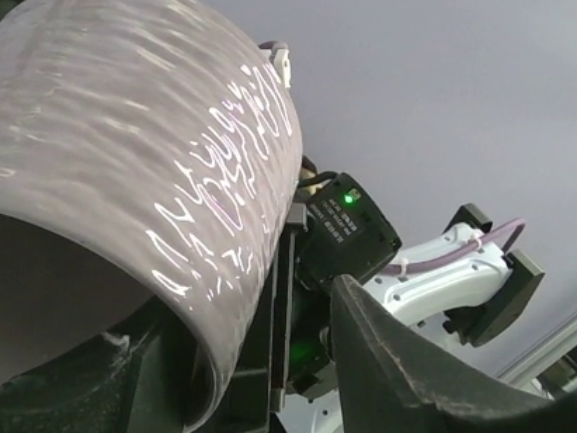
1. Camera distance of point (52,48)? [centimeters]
Approximately 11.7 centimeters.
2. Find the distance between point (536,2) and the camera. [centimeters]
Approximately 83.4 centimeters.
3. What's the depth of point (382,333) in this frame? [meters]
Approximately 0.100 meters.
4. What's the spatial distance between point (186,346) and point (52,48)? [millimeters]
Approximately 72 millimeters.
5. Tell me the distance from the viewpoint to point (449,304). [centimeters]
Approximately 46.7 centimeters.
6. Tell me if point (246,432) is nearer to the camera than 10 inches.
Yes.
